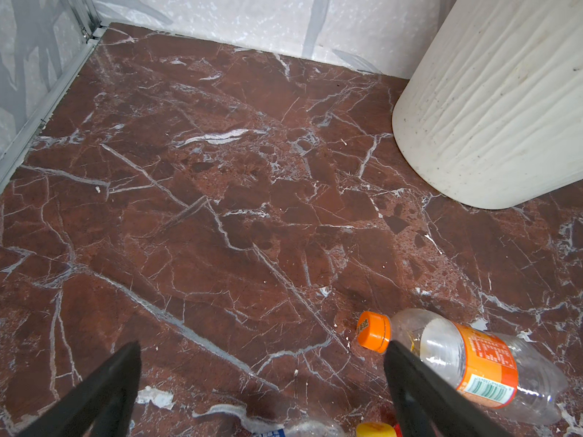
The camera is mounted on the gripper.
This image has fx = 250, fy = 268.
Operator: gripper needs to avoid the white barcode label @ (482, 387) — move left or right? Answer in JSON.
Robot: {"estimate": "left"}
Operator: Hey, how would you shift the orange-capped bottle @ (492, 366) so it ends up where the orange cap @ (373, 323) is? Use the camera's left/right, up/down and forward/back. In meters, please. Count left and down and forward as positive. Answer in JSON.
Robot: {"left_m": 0.086, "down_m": -0.024, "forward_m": 0.020}
Operator: To reach the white barcode label, does the gripper need to move down or up in the image? Answer in JSON.
Robot: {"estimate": "down"}
